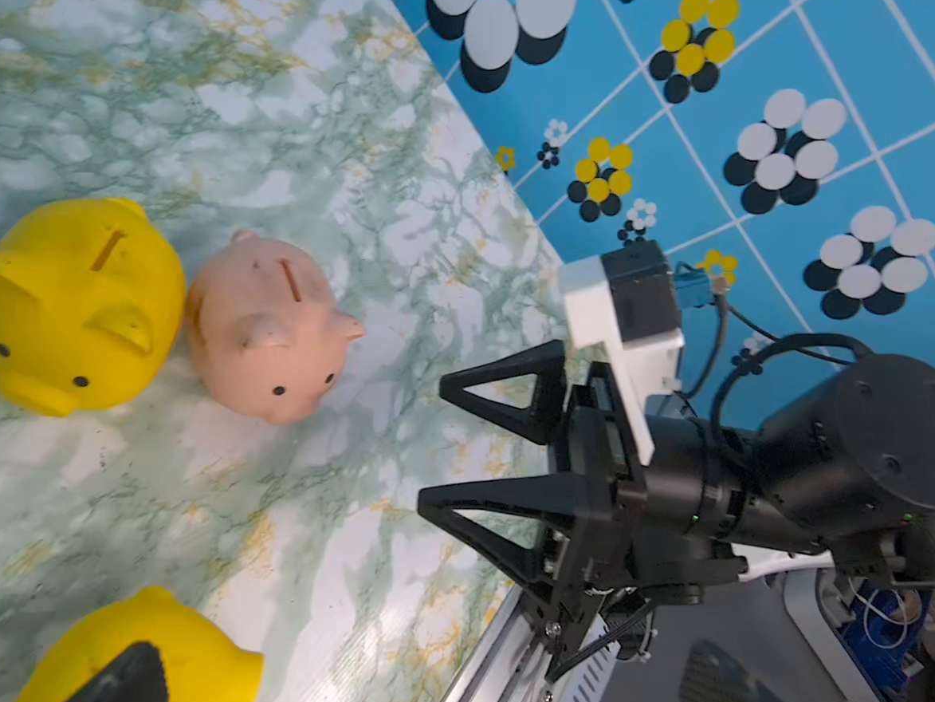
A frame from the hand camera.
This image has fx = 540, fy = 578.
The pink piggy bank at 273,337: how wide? I'd put it at 4 in.
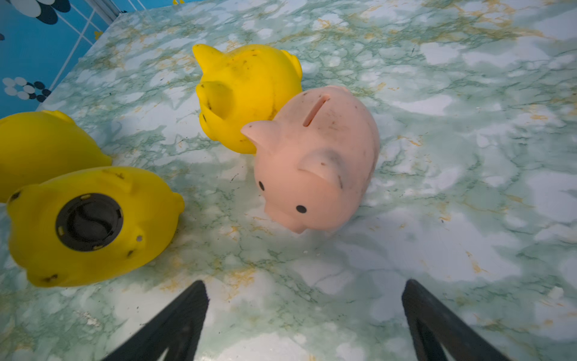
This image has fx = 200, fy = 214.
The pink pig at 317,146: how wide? I'd put it at 4 in.
